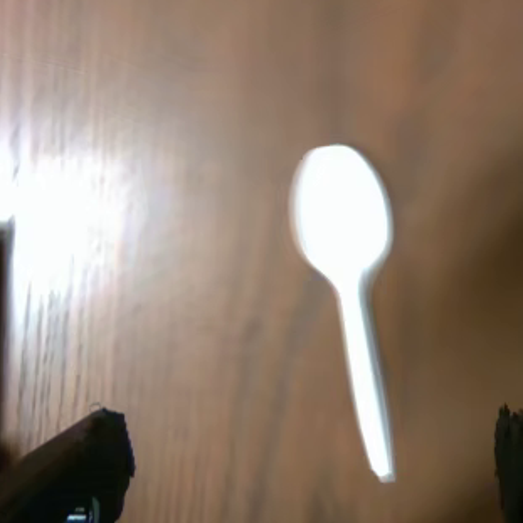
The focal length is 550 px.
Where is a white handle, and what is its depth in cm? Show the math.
Location: (364, 364)
Edges: (350, 284), (383, 482)
Size in pixels = √((383 − 350)² + (482 − 284)²) = 201 px
Actual size ≈ 10.4 cm
Depth = focal length × actual size / size in pixels = 550 × 10.4 / 201 = 28.5 cm
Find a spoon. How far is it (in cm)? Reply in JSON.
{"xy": [342, 216], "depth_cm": 25.6}
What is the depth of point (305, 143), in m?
0.253
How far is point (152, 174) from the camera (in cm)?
25.0
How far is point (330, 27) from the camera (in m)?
0.247
